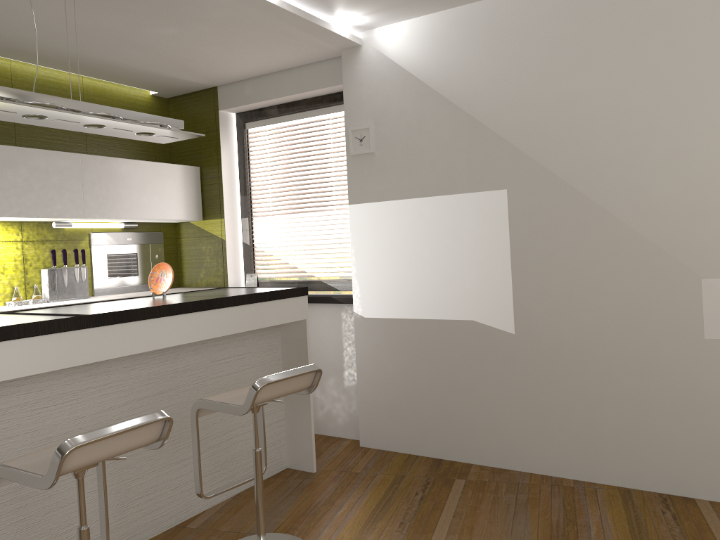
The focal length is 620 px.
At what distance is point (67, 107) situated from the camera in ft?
9.08

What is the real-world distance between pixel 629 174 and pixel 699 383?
1.12 metres

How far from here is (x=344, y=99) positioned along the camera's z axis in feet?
13.6

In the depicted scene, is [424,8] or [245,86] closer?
[424,8]

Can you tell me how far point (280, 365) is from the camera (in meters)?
3.86

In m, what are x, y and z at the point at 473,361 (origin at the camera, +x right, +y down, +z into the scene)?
(0.69, 0.56, 3.77)

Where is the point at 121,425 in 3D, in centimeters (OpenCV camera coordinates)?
(-73, 47, 190)

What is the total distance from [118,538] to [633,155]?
3.14m

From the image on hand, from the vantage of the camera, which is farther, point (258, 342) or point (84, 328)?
point (258, 342)

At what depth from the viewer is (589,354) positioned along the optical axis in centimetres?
341

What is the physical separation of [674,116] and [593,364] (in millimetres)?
1350

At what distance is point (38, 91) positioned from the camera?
4249 millimetres

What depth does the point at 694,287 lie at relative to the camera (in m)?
3.12

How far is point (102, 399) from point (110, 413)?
0.08m

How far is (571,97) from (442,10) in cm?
97

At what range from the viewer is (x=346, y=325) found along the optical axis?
4384 mm

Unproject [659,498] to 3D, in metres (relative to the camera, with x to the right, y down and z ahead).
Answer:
(1.53, 1.17, 3.19)

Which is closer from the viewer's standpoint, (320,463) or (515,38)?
(515,38)

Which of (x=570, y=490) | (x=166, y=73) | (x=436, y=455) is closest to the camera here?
(x=570, y=490)

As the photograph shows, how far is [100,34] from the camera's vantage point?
365 cm

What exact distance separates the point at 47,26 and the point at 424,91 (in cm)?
218

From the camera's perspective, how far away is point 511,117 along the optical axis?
3564 mm

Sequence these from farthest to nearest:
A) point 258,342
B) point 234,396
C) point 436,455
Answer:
1. point 436,455
2. point 258,342
3. point 234,396
